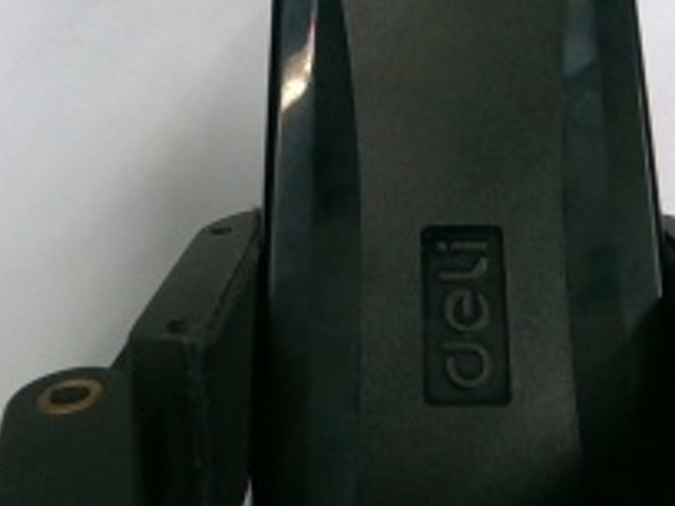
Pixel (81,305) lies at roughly 6 inches from the camera.
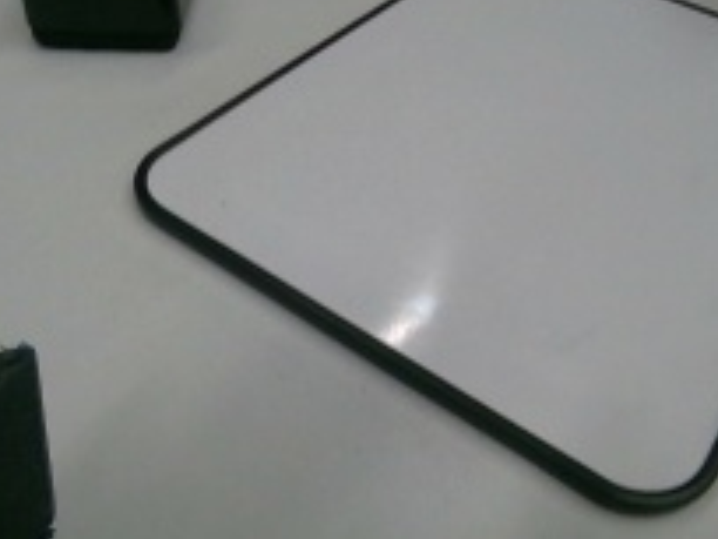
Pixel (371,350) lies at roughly 7 inches from the camera.
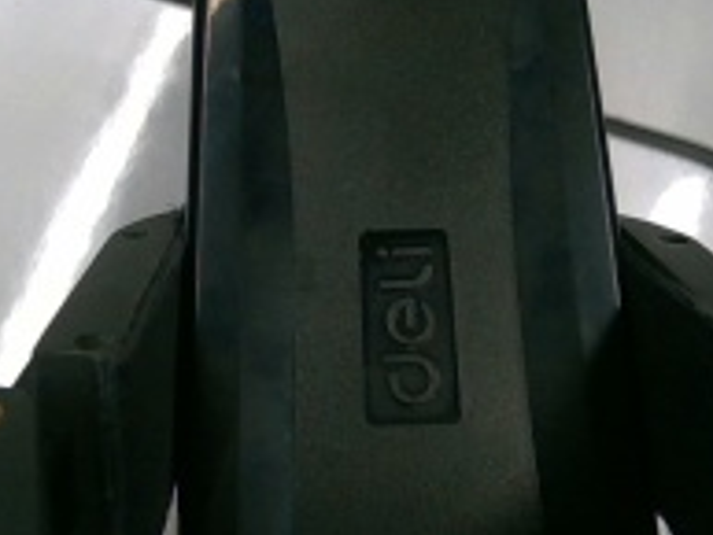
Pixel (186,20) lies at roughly 6 inches from the camera.
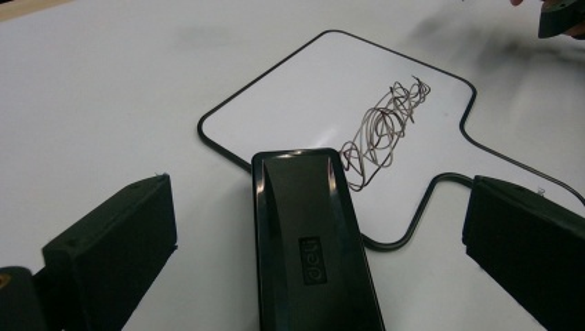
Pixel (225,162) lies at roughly 8 inches from the camera.
